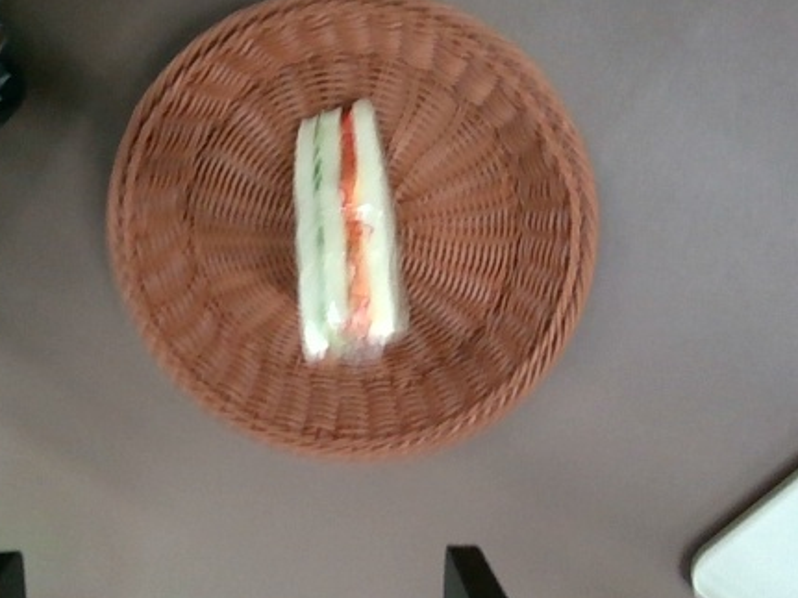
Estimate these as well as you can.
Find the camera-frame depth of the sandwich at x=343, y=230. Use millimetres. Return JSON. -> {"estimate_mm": 394}
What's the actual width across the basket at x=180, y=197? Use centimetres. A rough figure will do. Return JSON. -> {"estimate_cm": 29}
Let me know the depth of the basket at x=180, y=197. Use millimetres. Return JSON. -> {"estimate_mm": 472}
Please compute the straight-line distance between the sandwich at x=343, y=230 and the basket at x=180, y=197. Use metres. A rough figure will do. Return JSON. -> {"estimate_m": 0.14}
